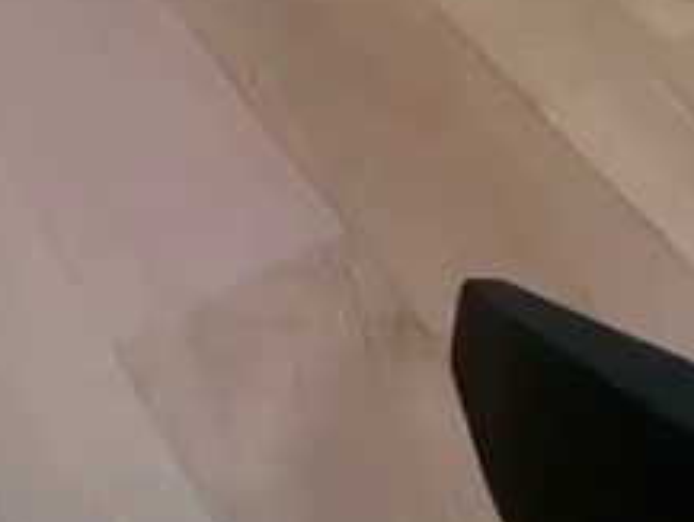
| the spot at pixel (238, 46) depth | 20.9 centimeters |
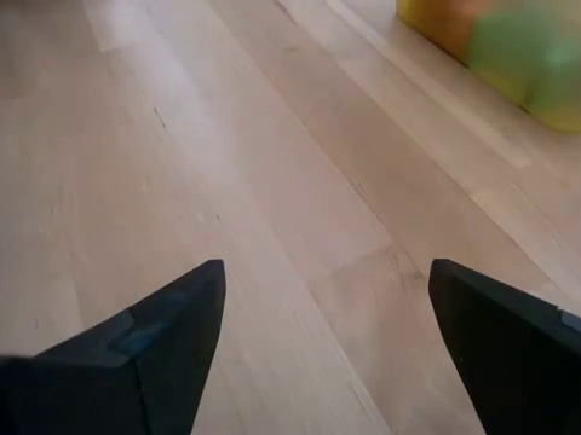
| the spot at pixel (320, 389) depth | 14.7 centimeters |
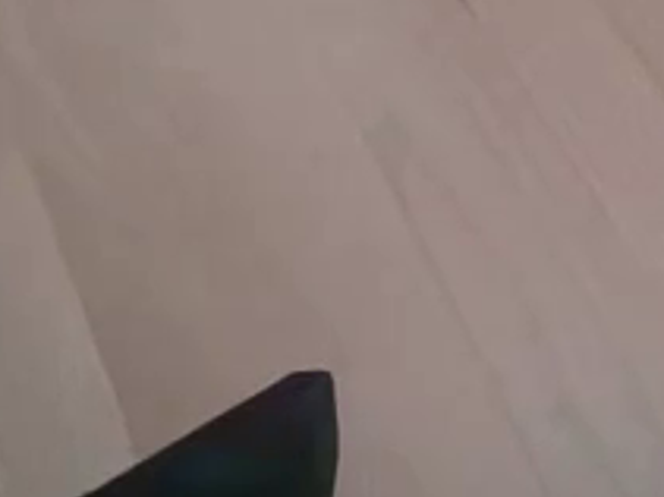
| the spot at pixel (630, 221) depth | 15.0 centimeters |
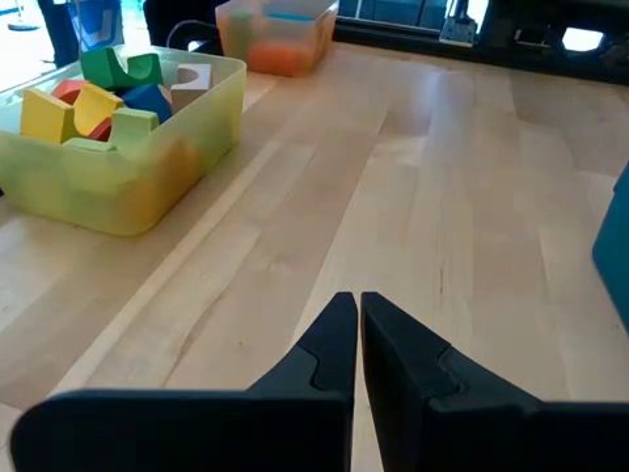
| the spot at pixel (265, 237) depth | 29.1 centimeters |
